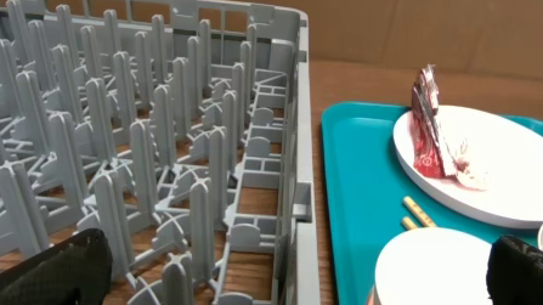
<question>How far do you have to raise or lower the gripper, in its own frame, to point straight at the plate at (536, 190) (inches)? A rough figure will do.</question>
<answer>Go 6 in down.</answer>
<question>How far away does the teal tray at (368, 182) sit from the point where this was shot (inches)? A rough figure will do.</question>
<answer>Looks like 15 in.</answer>
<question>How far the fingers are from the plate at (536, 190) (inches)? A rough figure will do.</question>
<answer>15 in from the fingertips.</answer>
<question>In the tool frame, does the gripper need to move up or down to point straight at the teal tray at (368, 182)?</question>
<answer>The gripper should go down.</answer>
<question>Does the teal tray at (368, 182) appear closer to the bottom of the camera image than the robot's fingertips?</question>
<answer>No.</answer>
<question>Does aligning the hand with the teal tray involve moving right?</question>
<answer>yes</answer>
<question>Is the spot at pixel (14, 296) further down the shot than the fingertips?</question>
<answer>Yes.</answer>
